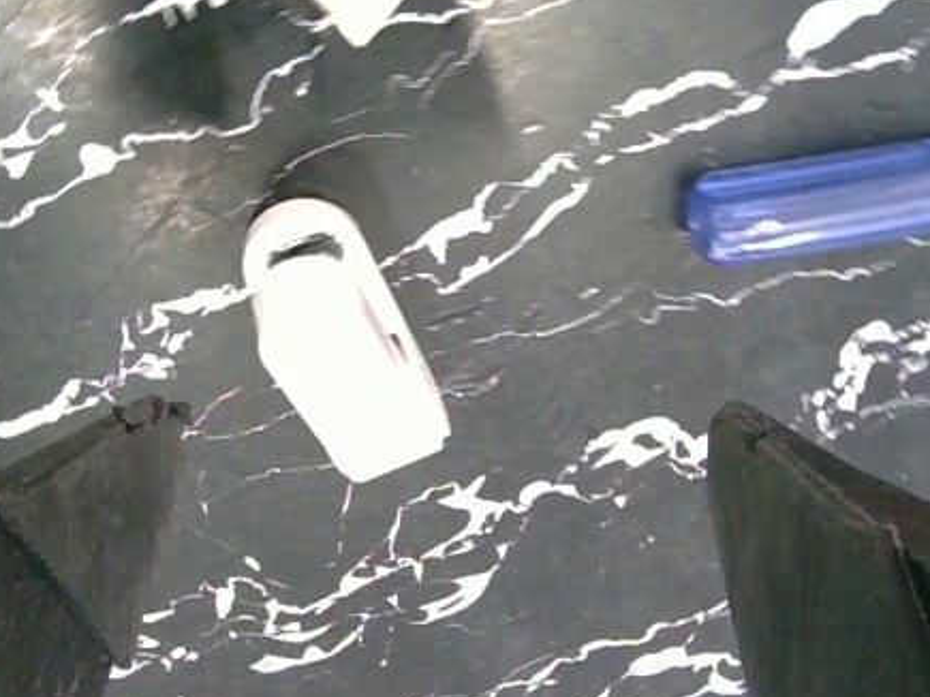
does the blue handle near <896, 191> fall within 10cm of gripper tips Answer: No.
